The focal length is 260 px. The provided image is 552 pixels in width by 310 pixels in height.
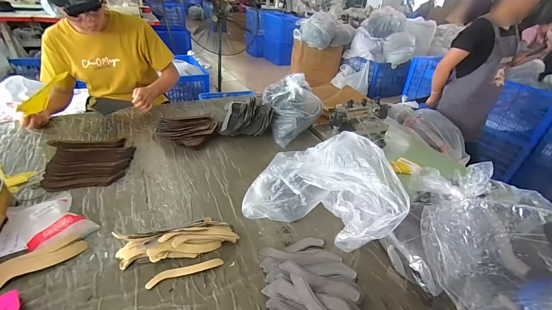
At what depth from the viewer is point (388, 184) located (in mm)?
537

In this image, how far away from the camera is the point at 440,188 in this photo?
69.1 cm

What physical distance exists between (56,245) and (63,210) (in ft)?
0.27

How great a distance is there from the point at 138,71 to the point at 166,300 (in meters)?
0.97

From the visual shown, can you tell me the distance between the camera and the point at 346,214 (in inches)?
24.51

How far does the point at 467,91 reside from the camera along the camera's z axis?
1544 millimetres

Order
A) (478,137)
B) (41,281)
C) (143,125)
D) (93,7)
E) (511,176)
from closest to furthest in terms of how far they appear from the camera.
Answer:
(41,281)
(93,7)
(143,125)
(478,137)
(511,176)

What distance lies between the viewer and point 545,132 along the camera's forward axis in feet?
6.50

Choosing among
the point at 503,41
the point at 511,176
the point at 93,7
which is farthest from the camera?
the point at 511,176

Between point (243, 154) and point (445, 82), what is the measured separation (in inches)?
55.43

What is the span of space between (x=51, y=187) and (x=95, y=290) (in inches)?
14.71

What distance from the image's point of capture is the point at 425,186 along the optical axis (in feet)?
2.33

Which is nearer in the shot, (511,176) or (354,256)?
(354,256)

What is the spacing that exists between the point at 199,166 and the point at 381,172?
0.54 m

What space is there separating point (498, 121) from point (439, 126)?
3.942 feet

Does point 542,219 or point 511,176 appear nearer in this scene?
point 542,219

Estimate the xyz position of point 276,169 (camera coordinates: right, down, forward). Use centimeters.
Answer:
(0.3, 4.0, 72.5)

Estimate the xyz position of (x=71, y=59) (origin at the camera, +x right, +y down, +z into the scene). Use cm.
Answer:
(-78.4, -36.8, 102.8)

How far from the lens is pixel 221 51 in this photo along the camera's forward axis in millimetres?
2725

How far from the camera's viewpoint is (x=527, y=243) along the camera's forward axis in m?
0.51

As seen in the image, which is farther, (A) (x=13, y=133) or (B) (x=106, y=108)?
(B) (x=106, y=108)

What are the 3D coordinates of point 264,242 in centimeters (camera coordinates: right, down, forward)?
(-2.7, 20.4, 61.0)

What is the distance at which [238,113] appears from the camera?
0.95m
